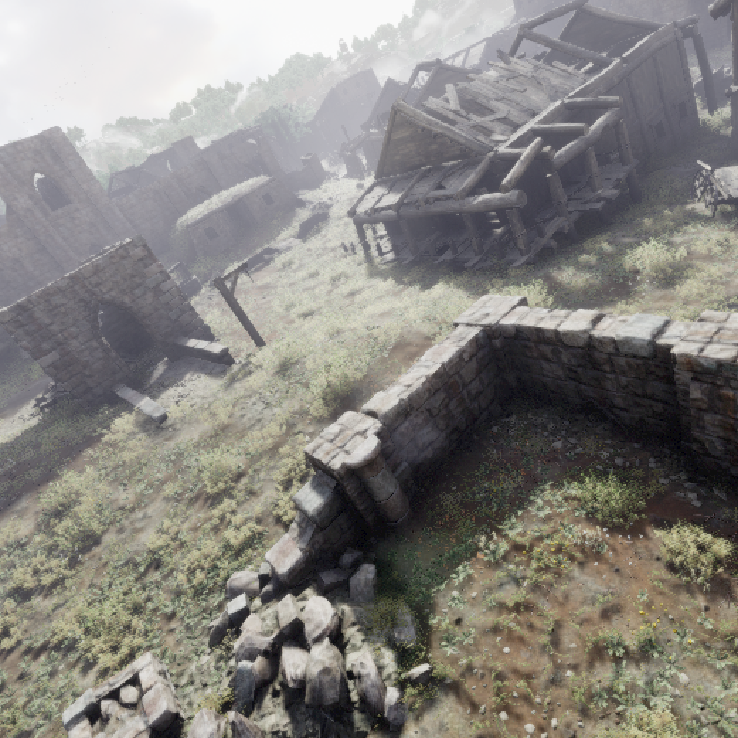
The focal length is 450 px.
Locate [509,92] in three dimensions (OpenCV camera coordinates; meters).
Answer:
(6.48, -12.73, 20.00)

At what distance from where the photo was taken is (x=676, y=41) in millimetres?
21608

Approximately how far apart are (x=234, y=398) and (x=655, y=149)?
78.5 feet

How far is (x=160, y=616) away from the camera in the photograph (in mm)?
9551

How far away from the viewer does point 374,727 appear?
640cm

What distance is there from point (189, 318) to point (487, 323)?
15795mm

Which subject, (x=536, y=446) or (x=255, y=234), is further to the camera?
(x=255, y=234)

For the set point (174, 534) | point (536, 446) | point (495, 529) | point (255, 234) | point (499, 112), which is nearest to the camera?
point (495, 529)

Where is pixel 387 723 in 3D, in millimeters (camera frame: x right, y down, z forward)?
(274, 4830, 6417)

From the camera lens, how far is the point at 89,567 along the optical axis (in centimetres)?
1166

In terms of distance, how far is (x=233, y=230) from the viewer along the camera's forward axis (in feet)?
115

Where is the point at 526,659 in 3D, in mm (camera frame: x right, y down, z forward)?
(2237, 4083, 6469)

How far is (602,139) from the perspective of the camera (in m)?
20.3

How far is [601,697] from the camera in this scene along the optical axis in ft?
19.0

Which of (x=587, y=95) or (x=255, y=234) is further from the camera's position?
(x=255, y=234)

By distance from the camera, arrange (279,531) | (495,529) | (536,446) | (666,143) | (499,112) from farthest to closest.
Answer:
1. (666,143)
2. (499,112)
3. (279,531)
4. (536,446)
5. (495,529)

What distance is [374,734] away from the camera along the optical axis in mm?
6445

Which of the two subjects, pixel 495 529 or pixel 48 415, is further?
pixel 48 415

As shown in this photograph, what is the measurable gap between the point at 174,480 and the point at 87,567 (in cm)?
269

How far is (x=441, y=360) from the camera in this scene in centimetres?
985

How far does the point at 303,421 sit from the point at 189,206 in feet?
112

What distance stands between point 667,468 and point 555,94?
18.7 m

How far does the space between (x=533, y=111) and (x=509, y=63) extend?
4.19 metres
